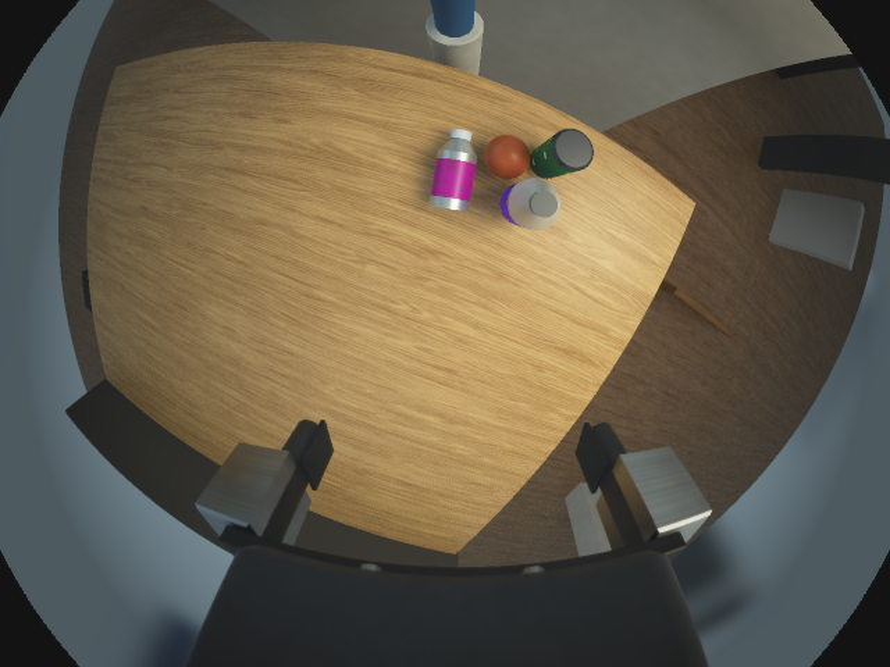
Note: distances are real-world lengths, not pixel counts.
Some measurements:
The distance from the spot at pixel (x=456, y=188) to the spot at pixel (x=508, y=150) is 8.7 cm.
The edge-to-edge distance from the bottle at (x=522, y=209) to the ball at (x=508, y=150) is 0.8 cm.
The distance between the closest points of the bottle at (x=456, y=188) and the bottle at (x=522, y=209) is 4.5 cm.
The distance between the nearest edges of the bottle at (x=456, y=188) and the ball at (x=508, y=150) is 1.0 cm.
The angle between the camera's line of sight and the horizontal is 66 deg.
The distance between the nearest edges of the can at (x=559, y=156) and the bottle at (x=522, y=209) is 2.1 cm.
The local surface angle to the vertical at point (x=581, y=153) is 89 deg.
